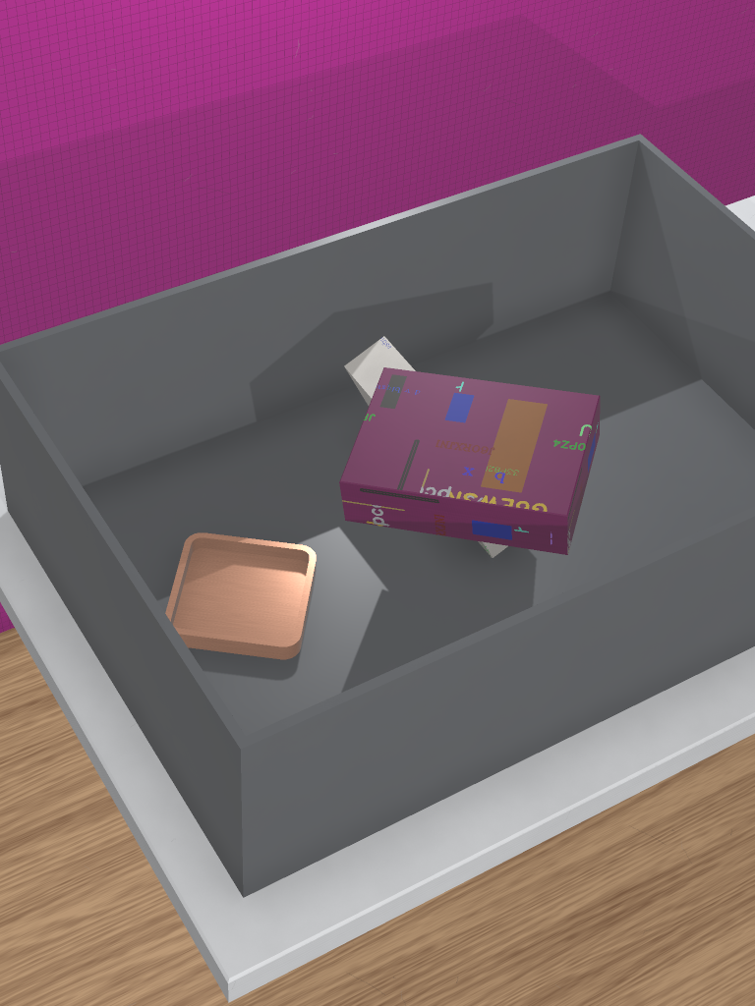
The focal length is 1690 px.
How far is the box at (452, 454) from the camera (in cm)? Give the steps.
Actual span ≈ 17.0 cm
Endpoints: (356, 440), (588, 476)
Apparent span = √((588 − 356)² + (476 − 440)²) = 235 px
Distance = focal length × actual span / apparent span = 1690 × 17.0 / 235 = 122.3 cm
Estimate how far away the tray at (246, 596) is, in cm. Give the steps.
Actual span ≈ 10.4 cm
Endpoints: (173, 587), (309, 604)
Apparent span = √((309 − 173)² + (604 − 587)²) = 137 px
Distance = focal length × actual span / apparent span = 1690 × 10.4 / 137 = 128.3 cm
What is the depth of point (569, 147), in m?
2.00
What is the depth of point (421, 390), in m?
1.26
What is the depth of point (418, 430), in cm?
123.3
